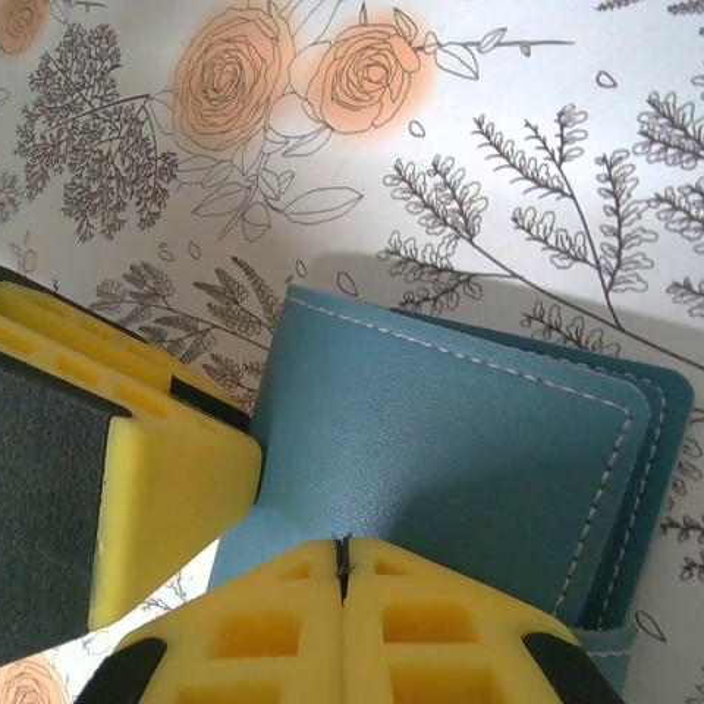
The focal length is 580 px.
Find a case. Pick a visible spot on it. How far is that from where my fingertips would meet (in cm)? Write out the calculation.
Where the fingertips would meet: pixel (343, 569), depth ≈ 9.3 cm
Case: pixel (449, 440), depth ≈ 9.6 cm
Forward = object depth − fingertip depth = 9.6 − 9.3 = 0.3 cm
Right of the fingertips ≈ 1.8 cm
Down from the fingertips ≈ -2.1 cm
Straight-line distance = √(forward² + right² + down²) = √(0.3² + 1.8² + (-2.1)²) = 2.8 cm
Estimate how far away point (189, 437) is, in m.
0.10
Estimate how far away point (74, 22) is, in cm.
18.6
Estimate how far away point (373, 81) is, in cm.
13.1
